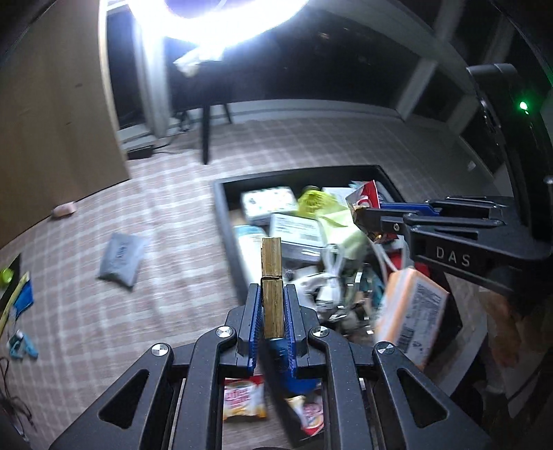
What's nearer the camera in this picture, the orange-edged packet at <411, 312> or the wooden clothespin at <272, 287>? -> the wooden clothespin
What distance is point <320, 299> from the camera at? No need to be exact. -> 24 cm
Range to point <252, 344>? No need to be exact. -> 7 cm
